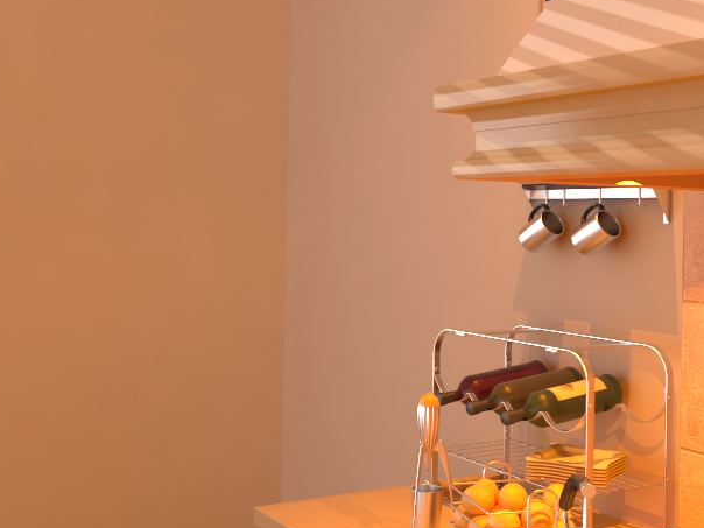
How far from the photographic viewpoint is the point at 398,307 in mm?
2903

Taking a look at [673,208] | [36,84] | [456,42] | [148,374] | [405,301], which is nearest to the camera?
[673,208]

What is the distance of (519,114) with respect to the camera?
4.41 ft

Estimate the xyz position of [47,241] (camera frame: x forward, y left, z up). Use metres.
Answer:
(3.17, 0.91, 0.07)

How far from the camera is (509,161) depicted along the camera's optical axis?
1.33 m

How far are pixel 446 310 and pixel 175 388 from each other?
43.6 inches

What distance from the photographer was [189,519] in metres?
3.43

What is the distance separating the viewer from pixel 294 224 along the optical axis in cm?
349

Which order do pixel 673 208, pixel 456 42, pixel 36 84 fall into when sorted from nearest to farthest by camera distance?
pixel 673 208, pixel 456 42, pixel 36 84

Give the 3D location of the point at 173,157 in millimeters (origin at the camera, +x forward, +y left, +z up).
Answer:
(3345, 570, 341)

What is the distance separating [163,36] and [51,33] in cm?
34

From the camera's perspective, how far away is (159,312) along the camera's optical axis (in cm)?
335

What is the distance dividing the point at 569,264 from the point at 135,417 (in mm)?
1646

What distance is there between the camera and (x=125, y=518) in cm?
333

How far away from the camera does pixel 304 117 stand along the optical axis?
3.42 meters

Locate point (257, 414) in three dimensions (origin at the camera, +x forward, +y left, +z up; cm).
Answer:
(353, 32, -50)

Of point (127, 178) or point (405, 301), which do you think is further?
point (127, 178)

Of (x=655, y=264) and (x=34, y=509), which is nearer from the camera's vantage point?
(x=655, y=264)

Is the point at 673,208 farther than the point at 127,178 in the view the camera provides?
No

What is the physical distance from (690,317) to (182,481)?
2095 millimetres

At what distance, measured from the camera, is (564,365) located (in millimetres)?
2277

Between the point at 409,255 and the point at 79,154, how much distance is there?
109 cm

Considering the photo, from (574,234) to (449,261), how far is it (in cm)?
61
